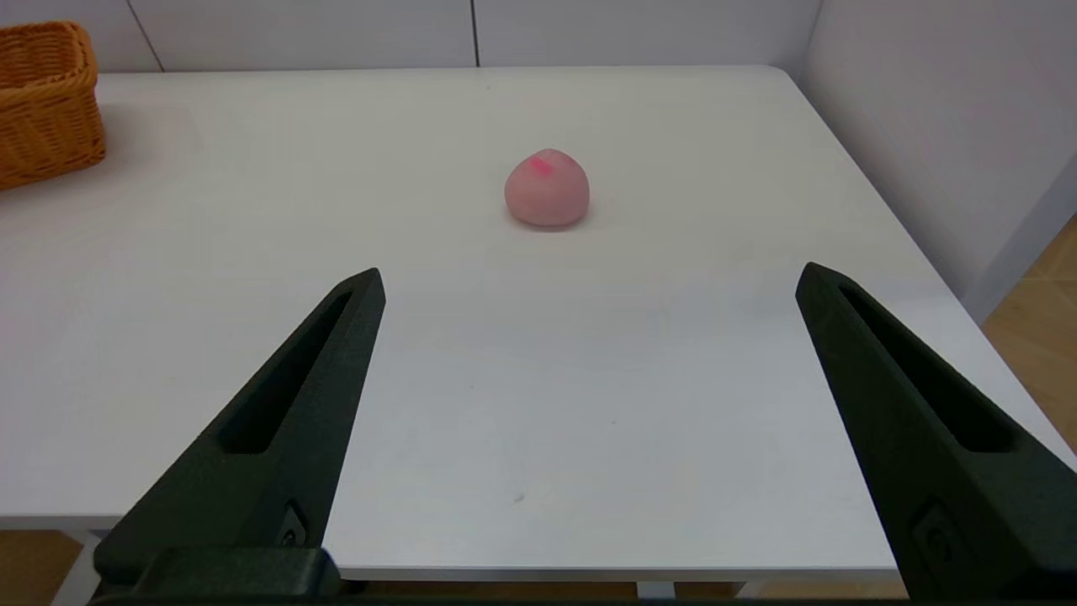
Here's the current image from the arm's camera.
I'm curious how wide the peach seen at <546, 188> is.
6.5 centimeters
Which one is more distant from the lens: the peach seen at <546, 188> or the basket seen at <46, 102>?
the basket
